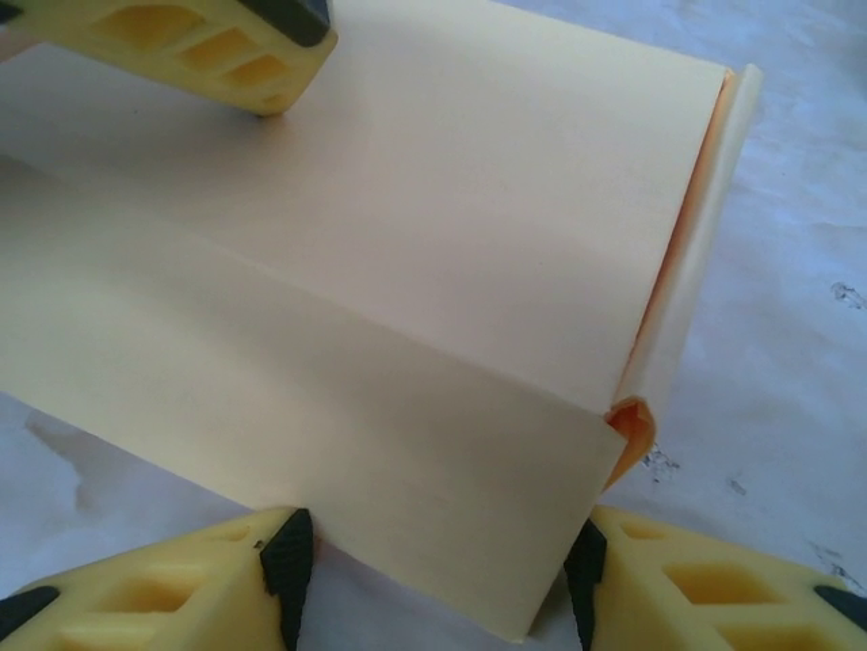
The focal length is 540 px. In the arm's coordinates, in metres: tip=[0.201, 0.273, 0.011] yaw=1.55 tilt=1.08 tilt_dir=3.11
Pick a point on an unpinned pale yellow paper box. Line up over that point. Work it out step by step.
Unpinned pale yellow paper box: pixel (407, 244)
Spot straight below the gripper: (437, 532)
Offset right in the picture ~ -0.006 m
Offset up in the picture ~ 0.038 m
Picture right, in the arm's axes = (cos(yaw), sin(yaw)) = (cos(1.55), sin(1.55)) = (0.021, 1.000)
Picture up, in the arm's axes = (-sin(yaw), cos(yaw)) = (-1.000, 0.021)
Move = offset right * picture right + offset up * picture up = -0.006 * (0.021, 1.000) + 0.038 * (-1.000, 0.021) = (-0.038, -0.005) m
New position = tip + move = (0.201, 0.273) + (-0.038, -0.005) = (0.163, 0.268) m
Distance to move = sqrt((-0.038)**2 + (-0.005)**2) = 0.038 m
Lined up already (within 0.02 m)? 0.038 >= 0.02, so no
